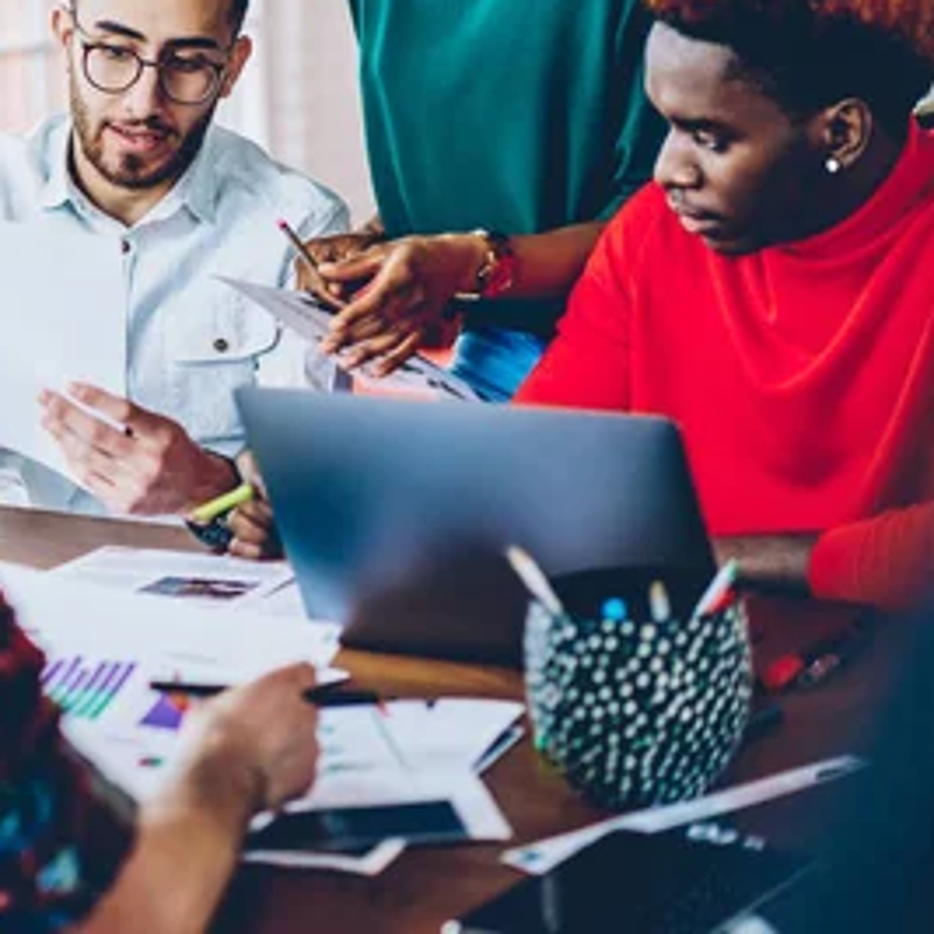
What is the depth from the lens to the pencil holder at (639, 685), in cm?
149.7
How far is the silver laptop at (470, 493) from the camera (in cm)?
171.6
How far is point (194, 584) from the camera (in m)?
2.041
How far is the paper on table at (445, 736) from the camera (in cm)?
165.5
